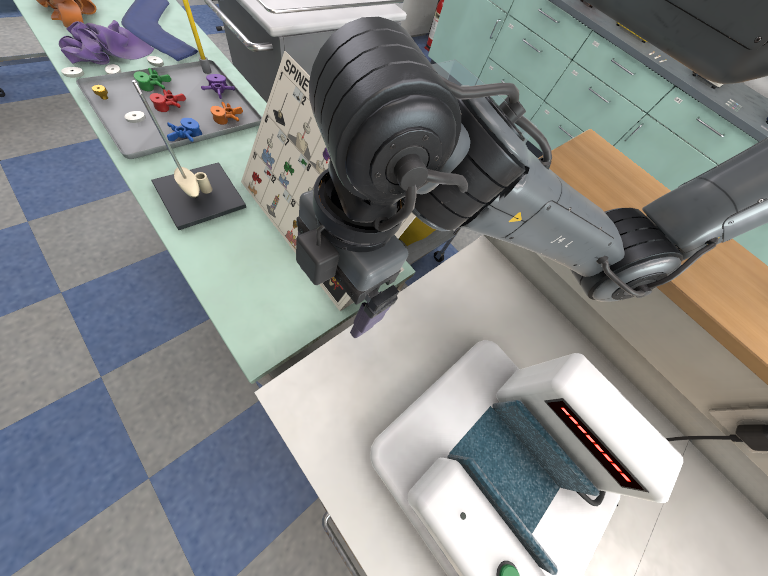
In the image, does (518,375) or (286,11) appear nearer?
(518,375)

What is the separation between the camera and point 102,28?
0.777m

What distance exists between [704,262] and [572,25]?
7.443 feet

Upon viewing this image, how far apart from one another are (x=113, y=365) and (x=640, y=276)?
5.452 ft

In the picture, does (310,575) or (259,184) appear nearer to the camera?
(259,184)

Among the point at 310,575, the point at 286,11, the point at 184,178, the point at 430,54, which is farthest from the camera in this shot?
the point at 430,54

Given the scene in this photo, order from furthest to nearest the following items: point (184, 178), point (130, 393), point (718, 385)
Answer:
1. point (130, 393)
2. point (184, 178)
3. point (718, 385)

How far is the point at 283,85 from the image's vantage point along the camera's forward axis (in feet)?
1.827

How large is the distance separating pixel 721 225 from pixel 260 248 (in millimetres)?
713

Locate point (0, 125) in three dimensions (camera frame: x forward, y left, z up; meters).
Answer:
(1.532, 2.092, 0.887)

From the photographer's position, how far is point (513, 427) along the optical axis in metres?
0.471

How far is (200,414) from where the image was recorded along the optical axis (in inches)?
44.84

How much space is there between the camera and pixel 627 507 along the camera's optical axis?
0.502 meters

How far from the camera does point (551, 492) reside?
17.89 inches

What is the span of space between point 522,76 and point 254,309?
266.1 cm

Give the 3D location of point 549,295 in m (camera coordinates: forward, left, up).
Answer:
(0.670, -0.395, -0.018)

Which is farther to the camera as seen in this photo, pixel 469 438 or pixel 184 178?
pixel 184 178

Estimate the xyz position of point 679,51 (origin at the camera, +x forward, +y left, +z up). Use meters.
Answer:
(0.313, -0.329, 0.263)

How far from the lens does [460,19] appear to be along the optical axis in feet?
7.512

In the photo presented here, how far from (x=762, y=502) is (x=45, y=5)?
215.6 centimetres

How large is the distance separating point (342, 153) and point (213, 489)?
1.367 m

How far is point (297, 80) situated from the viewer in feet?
1.755

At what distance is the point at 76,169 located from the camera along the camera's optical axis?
1.508 meters
